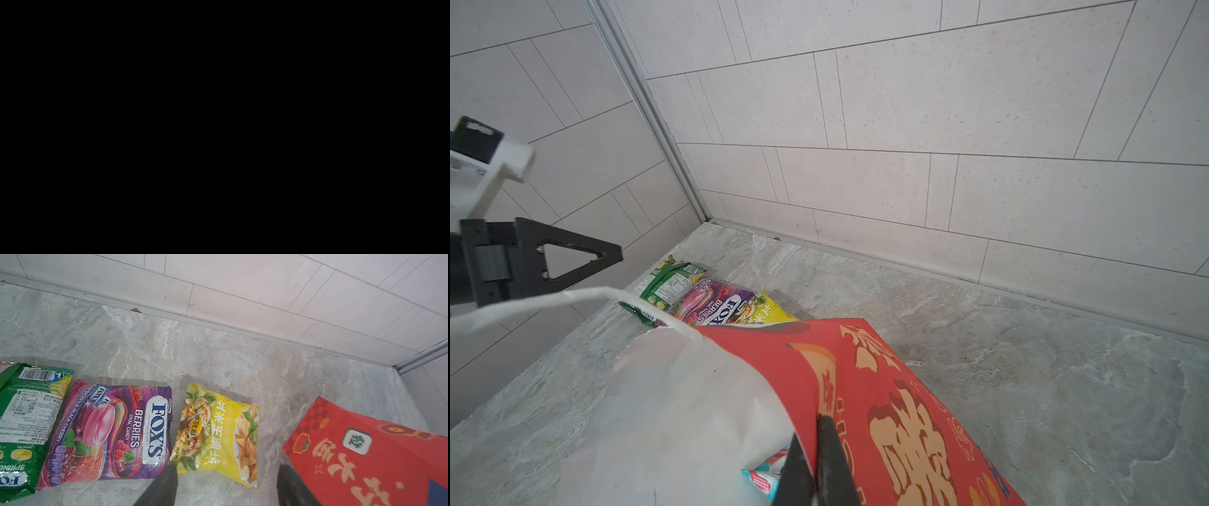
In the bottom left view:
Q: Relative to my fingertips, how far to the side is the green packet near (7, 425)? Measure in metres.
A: Estimate: 0.259 m left.
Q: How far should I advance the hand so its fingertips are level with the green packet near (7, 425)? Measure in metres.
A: Roughly 0.113 m.
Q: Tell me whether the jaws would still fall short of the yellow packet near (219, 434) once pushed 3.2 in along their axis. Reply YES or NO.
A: YES
